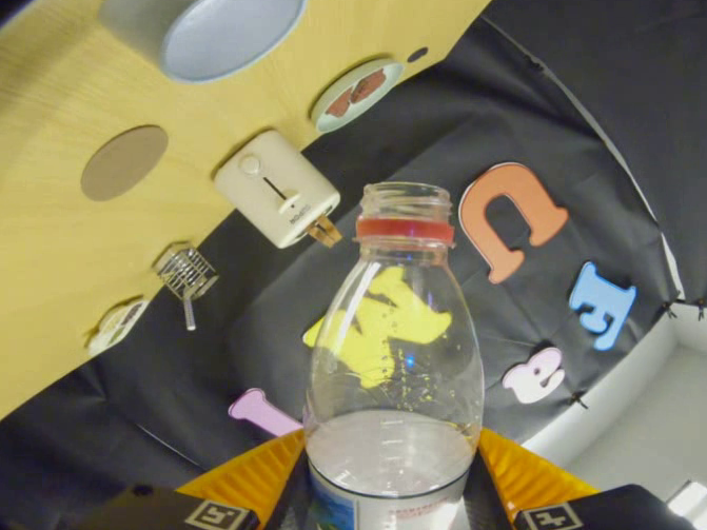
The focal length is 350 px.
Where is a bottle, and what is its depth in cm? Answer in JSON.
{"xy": [395, 367], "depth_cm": 9.7}
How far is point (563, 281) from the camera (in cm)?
100.4
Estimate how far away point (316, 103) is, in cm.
46.6
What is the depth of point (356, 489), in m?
0.09
